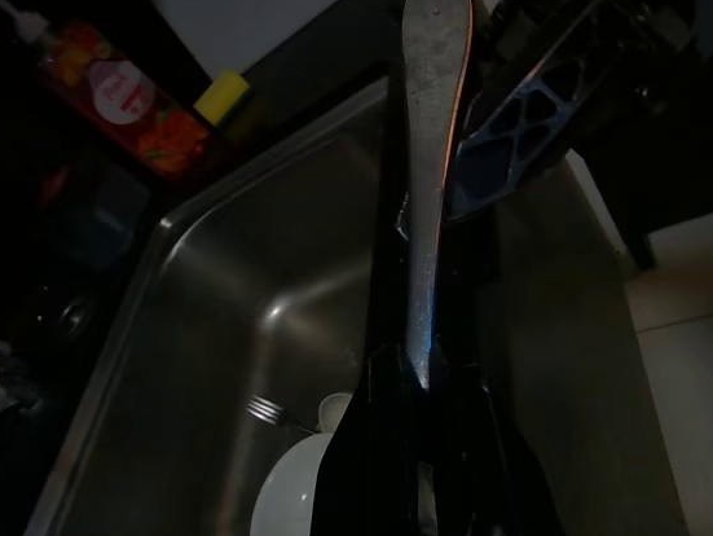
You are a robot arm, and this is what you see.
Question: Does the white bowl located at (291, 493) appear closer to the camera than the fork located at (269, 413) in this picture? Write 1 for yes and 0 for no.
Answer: 1

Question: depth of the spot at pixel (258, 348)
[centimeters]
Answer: 69.0

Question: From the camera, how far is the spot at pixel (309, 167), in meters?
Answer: 0.590

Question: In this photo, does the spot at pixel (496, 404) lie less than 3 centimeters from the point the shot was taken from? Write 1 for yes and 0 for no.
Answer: 0

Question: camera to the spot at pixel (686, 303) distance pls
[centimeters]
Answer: 91.4

